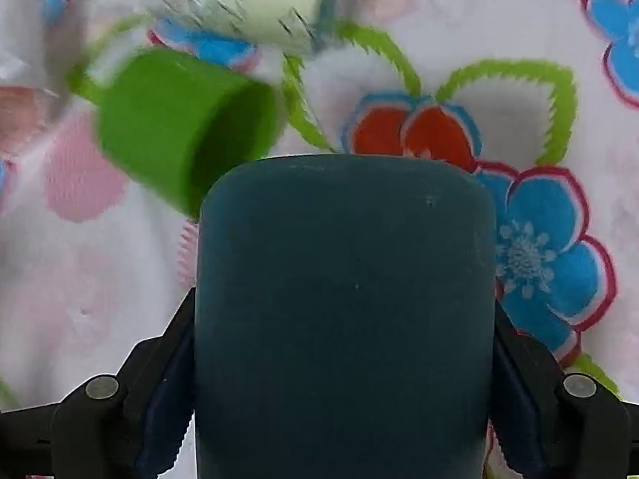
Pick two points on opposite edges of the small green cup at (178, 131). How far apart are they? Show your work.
True size ≈ 4.5 cm
Edges: (142, 183), (224, 67)
Size in pixels = √((224 - 142)² + (183 - 67)²) = 142 px
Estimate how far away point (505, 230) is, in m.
0.159
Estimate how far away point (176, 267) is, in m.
0.160
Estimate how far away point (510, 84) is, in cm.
18.3
